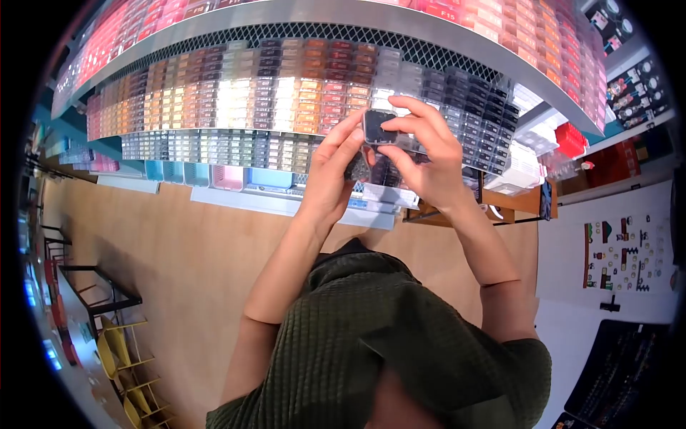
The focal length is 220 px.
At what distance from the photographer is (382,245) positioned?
1.399 meters

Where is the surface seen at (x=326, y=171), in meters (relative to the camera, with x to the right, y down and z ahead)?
(-0.033, -0.049, 0.253)

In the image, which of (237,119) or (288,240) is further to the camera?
(237,119)

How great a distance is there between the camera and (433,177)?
236 millimetres

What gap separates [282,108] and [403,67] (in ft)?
0.747

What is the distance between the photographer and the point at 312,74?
323 millimetres

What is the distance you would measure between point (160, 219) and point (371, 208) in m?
1.537

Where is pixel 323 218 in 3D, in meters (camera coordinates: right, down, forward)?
(-0.039, 0.007, 0.277)

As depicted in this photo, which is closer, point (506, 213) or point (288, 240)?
point (288, 240)

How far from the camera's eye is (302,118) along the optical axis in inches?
13.87

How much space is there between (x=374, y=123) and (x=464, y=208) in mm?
157

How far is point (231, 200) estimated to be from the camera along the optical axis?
4.280ft

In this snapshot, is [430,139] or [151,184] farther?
[151,184]

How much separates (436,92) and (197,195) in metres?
1.489

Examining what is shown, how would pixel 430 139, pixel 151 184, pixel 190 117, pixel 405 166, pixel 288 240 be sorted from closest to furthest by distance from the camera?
pixel 430 139, pixel 405 166, pixel 288 240, pixel 190 117, pixel 151 184

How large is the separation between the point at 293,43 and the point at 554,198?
1.022 metres

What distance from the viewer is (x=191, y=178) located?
2.552ft

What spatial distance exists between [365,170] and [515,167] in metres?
0.471

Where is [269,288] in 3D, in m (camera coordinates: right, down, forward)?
(-0.123, 0.108, 0.288)

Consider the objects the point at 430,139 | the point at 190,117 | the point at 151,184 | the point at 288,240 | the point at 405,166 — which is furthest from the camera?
the point at 151,184

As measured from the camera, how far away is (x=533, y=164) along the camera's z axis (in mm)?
474

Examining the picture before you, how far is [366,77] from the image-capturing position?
32.6 cm

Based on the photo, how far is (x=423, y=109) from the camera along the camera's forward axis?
0.713ft
